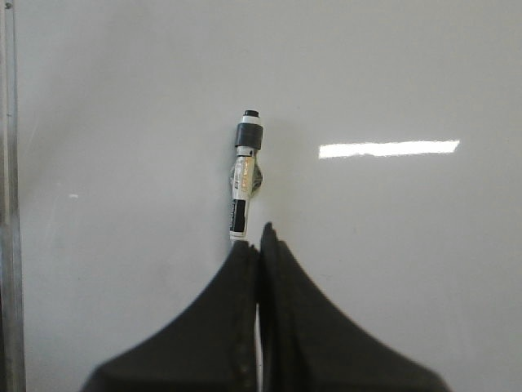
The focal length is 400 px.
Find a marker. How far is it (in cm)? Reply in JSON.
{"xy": [249, 134], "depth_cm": 35.3}
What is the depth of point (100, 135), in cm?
39.6
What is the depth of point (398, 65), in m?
0.368
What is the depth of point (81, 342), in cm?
39.5
